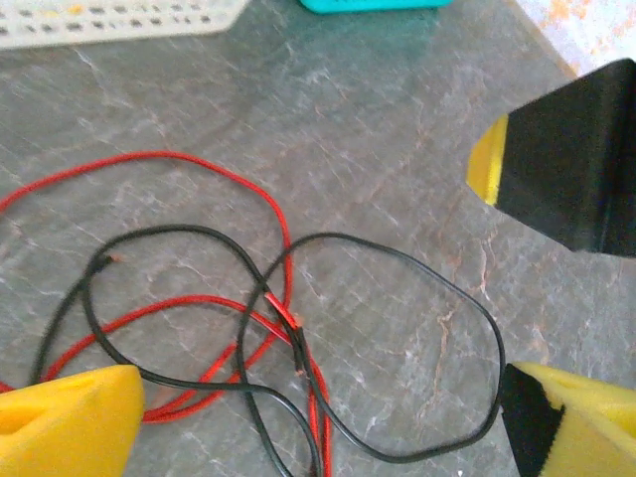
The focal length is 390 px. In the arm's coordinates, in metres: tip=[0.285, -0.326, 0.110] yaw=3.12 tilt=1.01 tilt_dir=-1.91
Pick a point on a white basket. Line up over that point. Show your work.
White basket: at (30, 22)
Where the gripper would land: (225, 412)
Offset right in the image ≈ -0.115 m
Offset up in the image ≈ 0.162 m
Image right, in the arm's axes = (cos(yaw), sin(yaw)) = (cos(3.12), sin(3.12)) = (-1.000, 0.022)
Image up, in the arm's axes = (-sin(yaw), cos(yaw)) = (-0.022, -1.000)
Move = offset right × image right + offset up × image up = -0.115 × (-1.000, 0.022) + 0.162 × (-0.022, -1.000) = (0.111, -0.165) m
Goal = tip + move = (0.285, -0.326) + (0.111, -0.165) = (0.396, -0.491) m
Distance to move = √(0.111² + (-0.165)²) = 0.199 m
Already lined up (within 0.02 m)? 0.199 ≥ 0.02, so no
